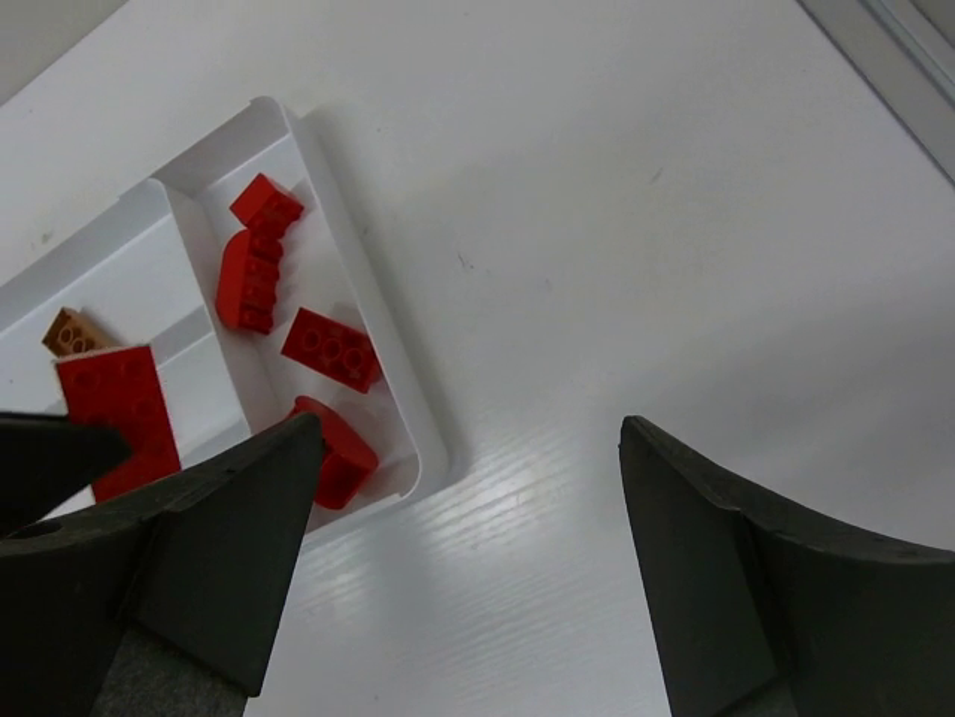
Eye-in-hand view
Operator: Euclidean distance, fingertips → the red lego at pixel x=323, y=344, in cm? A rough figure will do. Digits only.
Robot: 22
